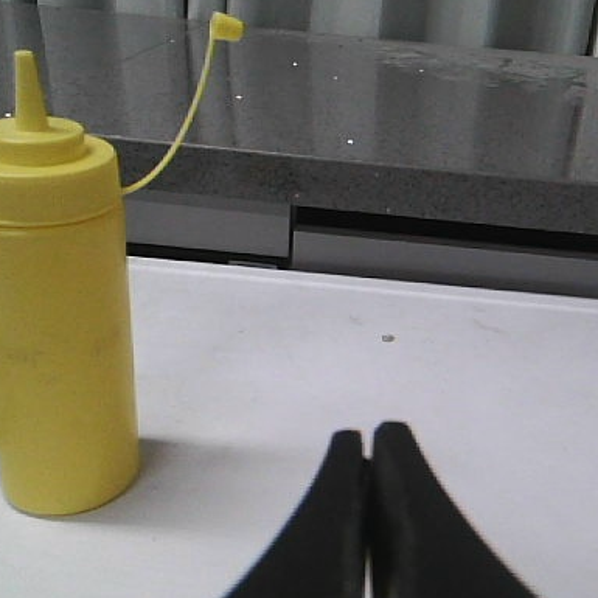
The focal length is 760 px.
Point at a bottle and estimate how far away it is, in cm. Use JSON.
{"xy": [38, 193], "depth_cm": 28.3}
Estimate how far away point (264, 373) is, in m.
0.469
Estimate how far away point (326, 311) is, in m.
0.547
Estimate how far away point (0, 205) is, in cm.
28.2
